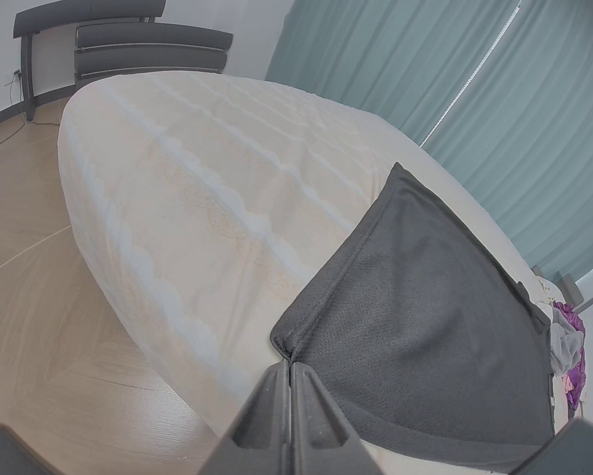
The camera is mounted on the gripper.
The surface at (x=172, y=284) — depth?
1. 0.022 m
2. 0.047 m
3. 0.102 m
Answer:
3.
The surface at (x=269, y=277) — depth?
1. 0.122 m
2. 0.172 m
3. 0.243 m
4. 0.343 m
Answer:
1.
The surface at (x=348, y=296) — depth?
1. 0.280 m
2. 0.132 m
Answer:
2.
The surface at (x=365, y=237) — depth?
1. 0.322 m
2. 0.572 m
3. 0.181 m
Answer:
3.
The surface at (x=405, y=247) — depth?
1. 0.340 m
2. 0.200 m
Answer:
2.
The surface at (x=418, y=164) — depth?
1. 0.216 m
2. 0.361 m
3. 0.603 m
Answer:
3.
